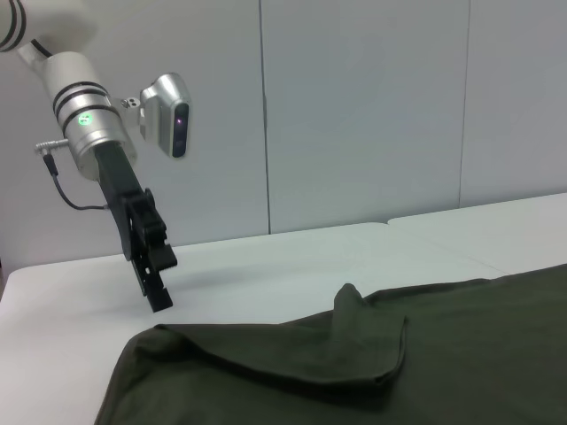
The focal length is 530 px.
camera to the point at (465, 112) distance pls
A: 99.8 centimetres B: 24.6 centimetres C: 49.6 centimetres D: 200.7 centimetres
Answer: A
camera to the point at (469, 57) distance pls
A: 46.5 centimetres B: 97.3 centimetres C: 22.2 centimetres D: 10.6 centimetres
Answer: B
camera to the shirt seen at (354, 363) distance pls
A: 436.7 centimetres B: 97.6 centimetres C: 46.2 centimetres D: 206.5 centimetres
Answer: C
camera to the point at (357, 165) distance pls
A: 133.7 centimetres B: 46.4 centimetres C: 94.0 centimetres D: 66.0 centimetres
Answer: C
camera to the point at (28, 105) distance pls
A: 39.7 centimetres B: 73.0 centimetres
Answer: B
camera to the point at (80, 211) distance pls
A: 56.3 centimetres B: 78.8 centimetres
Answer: B
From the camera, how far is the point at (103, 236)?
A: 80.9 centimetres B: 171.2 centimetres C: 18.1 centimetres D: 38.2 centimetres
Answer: A
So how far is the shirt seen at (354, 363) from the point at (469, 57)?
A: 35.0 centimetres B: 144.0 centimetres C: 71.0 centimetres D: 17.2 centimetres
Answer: C
